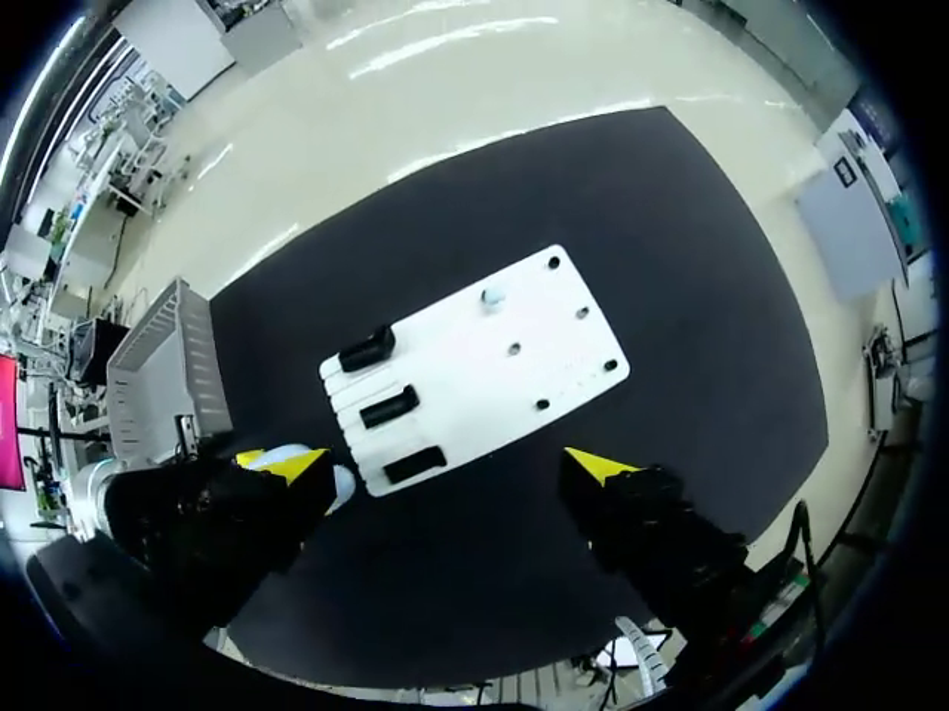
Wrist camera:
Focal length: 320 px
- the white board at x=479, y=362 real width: 15.9 cm
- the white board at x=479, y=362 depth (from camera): 30.9 cm
